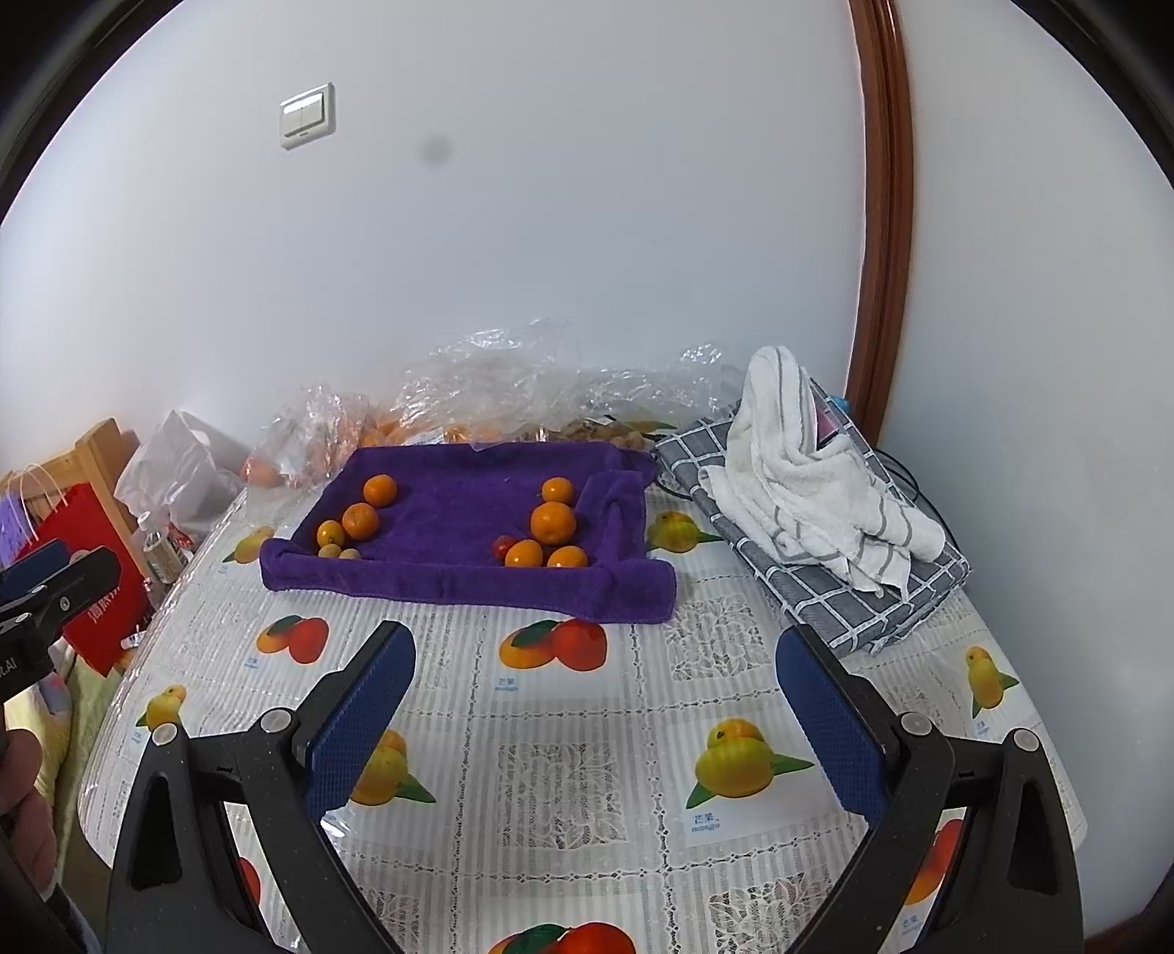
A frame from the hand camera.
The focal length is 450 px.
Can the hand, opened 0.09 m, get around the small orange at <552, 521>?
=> yes
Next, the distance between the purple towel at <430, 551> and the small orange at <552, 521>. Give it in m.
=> 0.13 m
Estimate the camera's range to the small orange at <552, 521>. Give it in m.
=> 0.41 m
